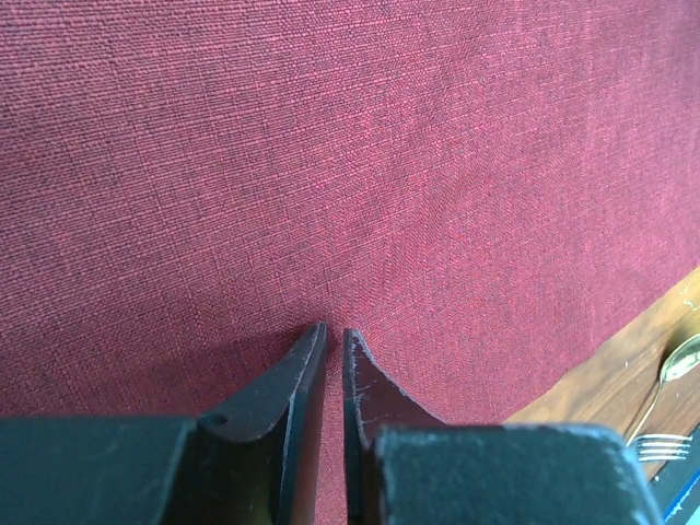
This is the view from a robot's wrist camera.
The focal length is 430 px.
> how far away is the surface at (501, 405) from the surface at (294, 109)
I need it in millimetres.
~181 mm
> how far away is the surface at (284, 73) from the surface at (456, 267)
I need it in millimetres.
~102 mm
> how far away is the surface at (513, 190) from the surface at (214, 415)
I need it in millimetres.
~157 mm
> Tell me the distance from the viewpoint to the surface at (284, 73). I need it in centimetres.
~12.1 cm
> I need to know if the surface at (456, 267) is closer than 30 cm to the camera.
yes
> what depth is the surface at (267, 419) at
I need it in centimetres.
~7.4 cm
